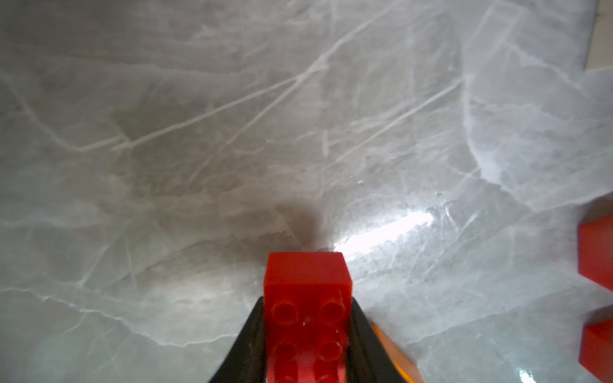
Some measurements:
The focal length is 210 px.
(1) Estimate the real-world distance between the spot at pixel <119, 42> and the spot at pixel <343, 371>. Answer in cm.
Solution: 14.7 cm.
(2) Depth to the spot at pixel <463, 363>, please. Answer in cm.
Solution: 14.0 cm.
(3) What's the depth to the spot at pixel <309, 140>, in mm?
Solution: 98 mm.
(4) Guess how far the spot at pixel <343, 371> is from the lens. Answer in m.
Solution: 0.082 m.
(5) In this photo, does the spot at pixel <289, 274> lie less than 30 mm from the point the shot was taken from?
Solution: No.
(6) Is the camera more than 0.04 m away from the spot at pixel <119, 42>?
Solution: Yes.
